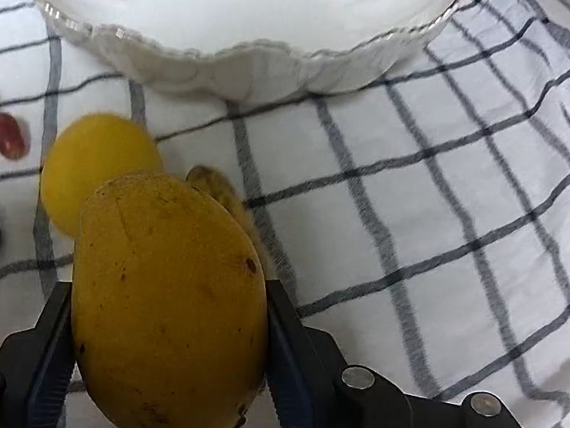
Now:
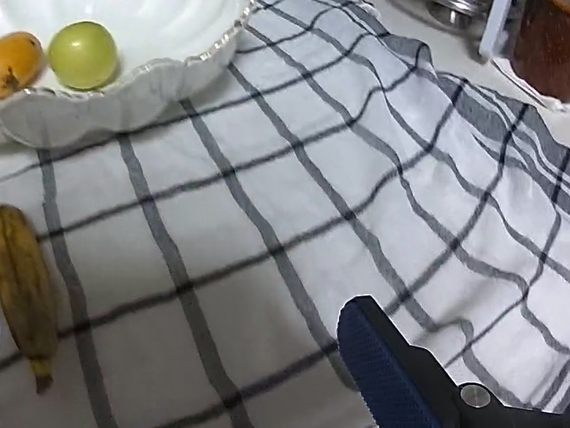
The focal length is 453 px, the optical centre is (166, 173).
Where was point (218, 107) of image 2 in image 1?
[408, 76]
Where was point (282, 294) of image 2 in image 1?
[479, 293]
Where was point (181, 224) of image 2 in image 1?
[388, 206]
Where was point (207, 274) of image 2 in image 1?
[416, 264]
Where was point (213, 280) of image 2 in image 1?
[421, 271]
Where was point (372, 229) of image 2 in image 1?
[553, 234]
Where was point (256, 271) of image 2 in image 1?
[458, 265]
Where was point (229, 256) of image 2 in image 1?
[435, 246]
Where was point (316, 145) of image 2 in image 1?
[501, 134]
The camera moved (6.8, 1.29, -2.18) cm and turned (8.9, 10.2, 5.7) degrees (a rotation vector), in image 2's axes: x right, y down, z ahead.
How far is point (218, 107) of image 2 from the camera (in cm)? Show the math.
Match in image 1: (408, 76)
Lens distortion: too large to triangulate
Depth ≈ 31.7 cm
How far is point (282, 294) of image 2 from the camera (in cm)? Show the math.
Match in image 1: (479, 293)
Lens distortion: too large to triangulate
Depth ≈ 20.9 cm
